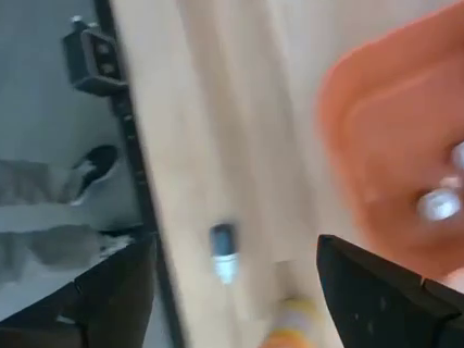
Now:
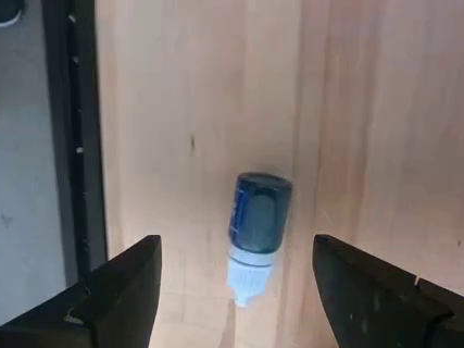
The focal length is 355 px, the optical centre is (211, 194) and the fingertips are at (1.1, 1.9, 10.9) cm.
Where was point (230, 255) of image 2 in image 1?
[214, 260]
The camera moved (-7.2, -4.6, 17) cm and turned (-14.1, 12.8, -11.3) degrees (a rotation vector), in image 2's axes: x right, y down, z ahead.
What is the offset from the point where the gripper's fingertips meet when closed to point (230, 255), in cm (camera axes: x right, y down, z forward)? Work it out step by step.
Same point in image 1: (214, 260)
Lens distortion: small
Corrected for the turn = (214, 260) rotated by (14.1, -12.8, 11.3) degrees = (130, 164)
Shift in x = 130 − 230 = -100 px
Pixels from centre = 130 − 211 = -81 px
Depth = (focal length × move right − pixels from centre × move ahead) / shift = (355 × (-7.2) − (-81) × 17) / (-100) = (-2556 − (-1377)) / (-100) = -1179 / (-100) = 11.8 cm
Right of the camera = (x − centre x) × depth / focal length = (230 − 211) × 11.8 / 355 = 0.6 cm
Down from the camera = (y − centre y) × depth / focal length = (255 − 194) × 11.8 / 355 = 2.0 cm
Offset = (right, down, depth) − fingertips = (0.6, 2.0, 11.8) − (1.1, 1.9, 10.9) = (-0.5, 0.1, 0.9) cm
Between the fingers? maybe
